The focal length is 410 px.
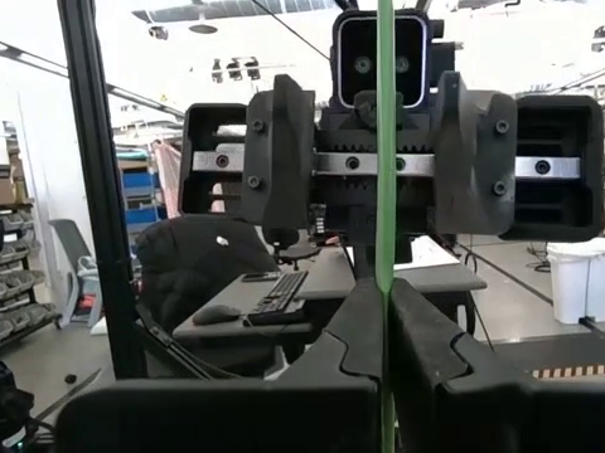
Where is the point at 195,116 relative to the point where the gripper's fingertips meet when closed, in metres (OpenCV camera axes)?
(-0.071, -0.071, 0.089)

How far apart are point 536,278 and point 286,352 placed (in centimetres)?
426.1

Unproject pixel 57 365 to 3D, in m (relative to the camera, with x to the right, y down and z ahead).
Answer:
(-1.835, 1.050, 3.238)

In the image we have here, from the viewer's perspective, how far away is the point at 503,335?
309.9cm

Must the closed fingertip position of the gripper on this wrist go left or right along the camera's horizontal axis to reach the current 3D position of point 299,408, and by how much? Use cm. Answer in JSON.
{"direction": "left", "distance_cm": 2.2}

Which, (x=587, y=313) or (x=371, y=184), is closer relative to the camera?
(x=371, y=184)

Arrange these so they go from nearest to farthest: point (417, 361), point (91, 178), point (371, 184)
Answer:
point (417, 361), point (371, 184), point (91, 178)

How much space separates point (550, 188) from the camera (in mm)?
166

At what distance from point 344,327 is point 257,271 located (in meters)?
1.779

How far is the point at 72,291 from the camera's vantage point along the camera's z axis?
2.780 metres

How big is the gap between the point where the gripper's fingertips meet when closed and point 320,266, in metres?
1.243

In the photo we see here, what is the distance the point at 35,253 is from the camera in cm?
380.2

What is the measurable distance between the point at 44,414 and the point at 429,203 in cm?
309.9

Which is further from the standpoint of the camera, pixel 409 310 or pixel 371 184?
pixel 371 184

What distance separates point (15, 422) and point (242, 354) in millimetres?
507

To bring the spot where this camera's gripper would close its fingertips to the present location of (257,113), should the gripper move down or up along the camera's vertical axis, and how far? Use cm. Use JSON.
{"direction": "up", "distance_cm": 6.7}

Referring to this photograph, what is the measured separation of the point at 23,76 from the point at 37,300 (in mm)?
1928

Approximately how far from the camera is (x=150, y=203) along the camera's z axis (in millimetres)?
5045

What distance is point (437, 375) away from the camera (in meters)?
0.059

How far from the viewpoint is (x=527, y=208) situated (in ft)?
0.539

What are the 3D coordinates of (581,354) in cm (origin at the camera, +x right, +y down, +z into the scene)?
(195.0, 89.6, 263.4)

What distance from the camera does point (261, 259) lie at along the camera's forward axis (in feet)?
6.122

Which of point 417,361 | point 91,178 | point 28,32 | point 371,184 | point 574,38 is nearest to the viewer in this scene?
point 417,361

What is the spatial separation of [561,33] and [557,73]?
0.460m

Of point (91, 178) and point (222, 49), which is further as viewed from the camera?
point (222, 49)

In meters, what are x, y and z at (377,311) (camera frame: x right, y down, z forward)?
(0.015, 0.017, 0.082)

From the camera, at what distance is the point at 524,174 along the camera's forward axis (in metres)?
0.162
